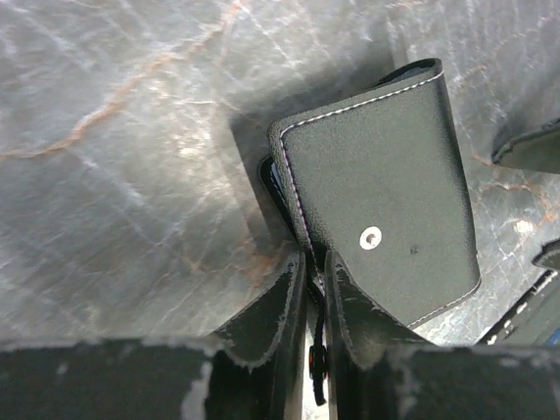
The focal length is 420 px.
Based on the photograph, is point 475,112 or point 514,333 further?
point 514,333

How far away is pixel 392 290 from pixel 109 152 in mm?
110

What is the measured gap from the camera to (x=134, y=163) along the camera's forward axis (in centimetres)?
12.2

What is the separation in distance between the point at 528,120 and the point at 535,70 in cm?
2.6

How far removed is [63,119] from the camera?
0.11m

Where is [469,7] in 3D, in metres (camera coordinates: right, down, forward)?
(0.082, -0.087, 0.174)

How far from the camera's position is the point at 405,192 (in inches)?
5.86

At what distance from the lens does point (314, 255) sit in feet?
0.47

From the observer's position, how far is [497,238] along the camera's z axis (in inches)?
9.04

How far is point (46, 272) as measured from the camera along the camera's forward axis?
0.387ft

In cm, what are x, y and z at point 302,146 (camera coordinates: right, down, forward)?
(0.7, -1.9, 12.9)

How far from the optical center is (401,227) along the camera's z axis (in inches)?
6.04

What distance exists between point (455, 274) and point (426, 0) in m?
0.11

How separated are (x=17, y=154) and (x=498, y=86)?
19.8cm

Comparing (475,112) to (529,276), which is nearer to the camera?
(475,112)

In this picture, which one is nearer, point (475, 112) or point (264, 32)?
point (264, 32)

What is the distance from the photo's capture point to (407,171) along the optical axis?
14.6 centimetres

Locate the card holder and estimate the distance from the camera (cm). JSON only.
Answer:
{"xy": [388, 198], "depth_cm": 14.7}
